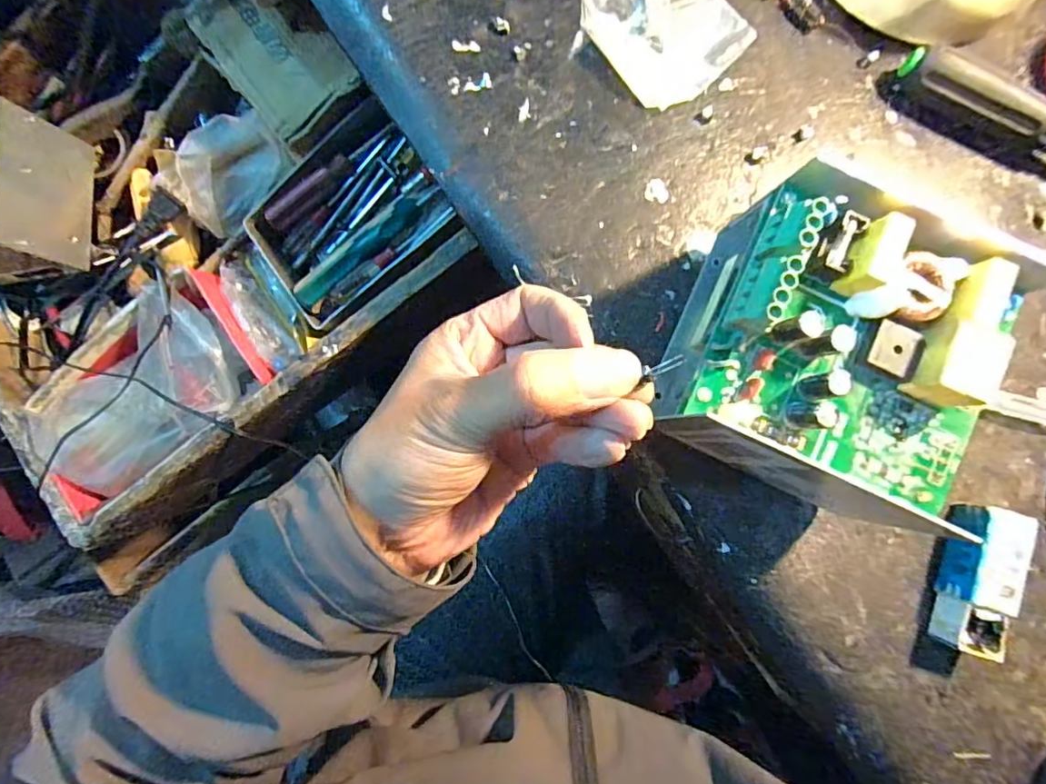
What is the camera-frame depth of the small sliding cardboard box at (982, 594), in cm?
25.1
